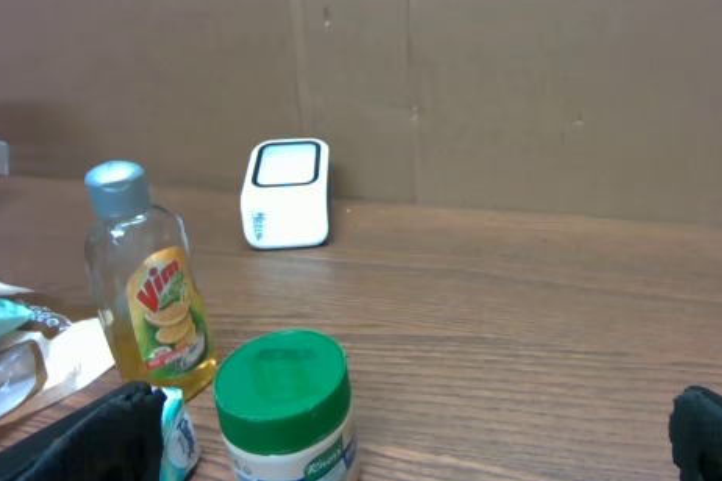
If the two objects switched spots, which would shift right in the camera's view, the green-lidded jar or the bottle at (155, 320)?
=> The bottle
Rotate the picture 90 degrees clockwise. Does the green-lidded jar end up below or above the bottle at (155, 320)?
=> Below
